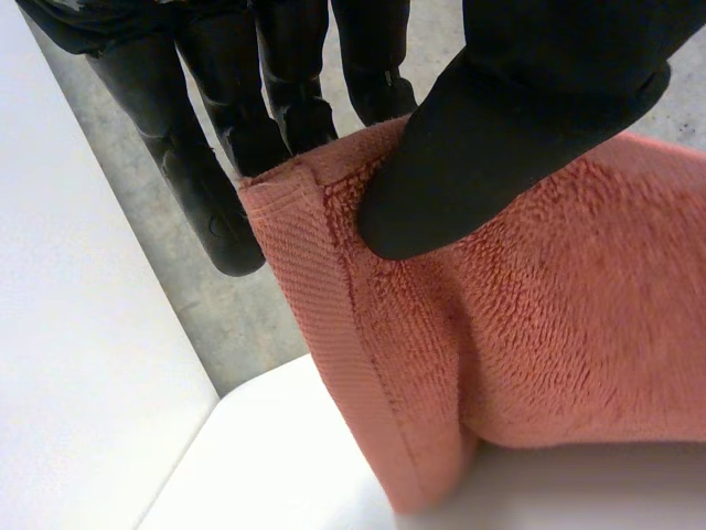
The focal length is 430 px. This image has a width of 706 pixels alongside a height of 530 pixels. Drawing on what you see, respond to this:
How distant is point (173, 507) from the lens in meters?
0.366

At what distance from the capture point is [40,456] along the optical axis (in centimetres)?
31.6

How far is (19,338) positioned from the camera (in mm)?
346

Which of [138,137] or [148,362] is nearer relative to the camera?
[148,362]

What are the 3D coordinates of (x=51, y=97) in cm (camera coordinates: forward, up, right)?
(54.2, 21.6, -38.2)

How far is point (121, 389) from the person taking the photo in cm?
43.3

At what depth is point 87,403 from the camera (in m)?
0.382

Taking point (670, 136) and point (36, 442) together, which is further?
point (670, 136)

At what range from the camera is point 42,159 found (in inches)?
18.63

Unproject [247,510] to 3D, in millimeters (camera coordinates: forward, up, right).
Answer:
(317, -178, -78)

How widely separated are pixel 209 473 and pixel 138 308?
0.230 metres

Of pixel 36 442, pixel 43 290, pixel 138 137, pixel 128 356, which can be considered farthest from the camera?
pixel 138 137

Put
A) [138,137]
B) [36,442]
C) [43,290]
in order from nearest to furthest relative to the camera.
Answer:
[36,442], [43,290], [138,137]

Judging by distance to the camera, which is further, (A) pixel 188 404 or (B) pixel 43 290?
(A) pixel 188 404

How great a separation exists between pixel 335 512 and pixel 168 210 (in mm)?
484

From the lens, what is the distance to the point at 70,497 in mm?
322

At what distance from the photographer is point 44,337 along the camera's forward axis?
14.57 inches

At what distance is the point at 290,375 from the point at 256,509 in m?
0.268

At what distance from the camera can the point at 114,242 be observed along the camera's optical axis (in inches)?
21.29

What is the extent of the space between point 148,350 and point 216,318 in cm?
13.3

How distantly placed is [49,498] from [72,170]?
1.221 ft

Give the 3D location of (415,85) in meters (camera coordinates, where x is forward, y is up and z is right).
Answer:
(0.595, 0.252, 0.084)

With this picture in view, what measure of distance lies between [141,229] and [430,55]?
471 millimetres
